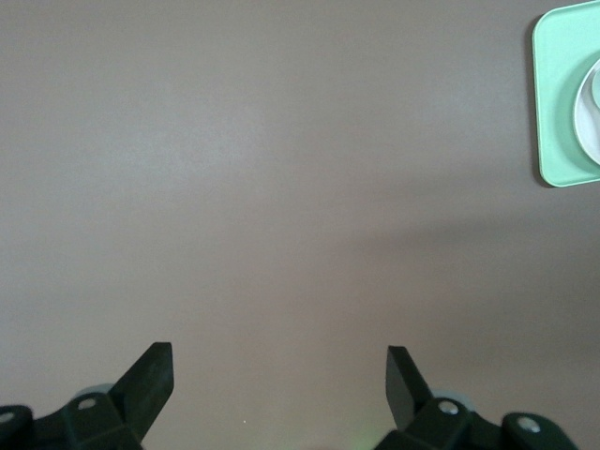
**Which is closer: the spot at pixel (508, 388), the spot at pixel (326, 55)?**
It looks like the spot at pixel (326, 55) is nearer.

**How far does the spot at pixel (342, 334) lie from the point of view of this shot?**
It's 63.1cm away.

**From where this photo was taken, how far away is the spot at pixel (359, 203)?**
I'd estimate 59.4cm.

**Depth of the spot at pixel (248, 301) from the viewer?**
Close to 62.3cm.

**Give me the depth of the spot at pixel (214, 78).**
Estimated at 56.3cm.

